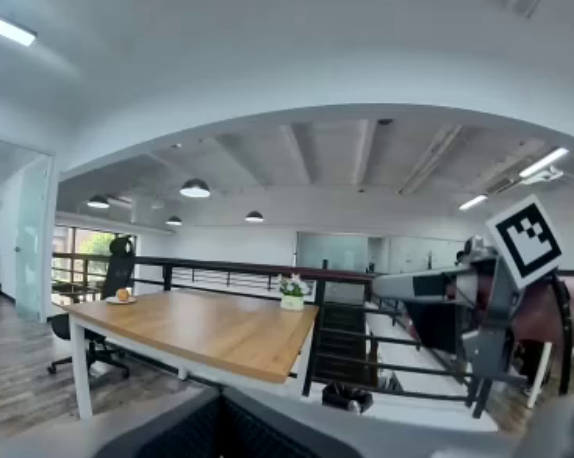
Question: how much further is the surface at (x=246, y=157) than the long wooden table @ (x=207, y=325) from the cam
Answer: About 4.80m.

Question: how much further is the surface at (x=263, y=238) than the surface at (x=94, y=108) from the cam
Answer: About 4.82m.

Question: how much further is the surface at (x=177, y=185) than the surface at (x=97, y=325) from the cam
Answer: About 5.73m.

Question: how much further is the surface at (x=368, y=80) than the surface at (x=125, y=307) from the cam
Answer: About 0.78m.

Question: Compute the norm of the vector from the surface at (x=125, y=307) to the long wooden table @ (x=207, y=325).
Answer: About 0.43m.

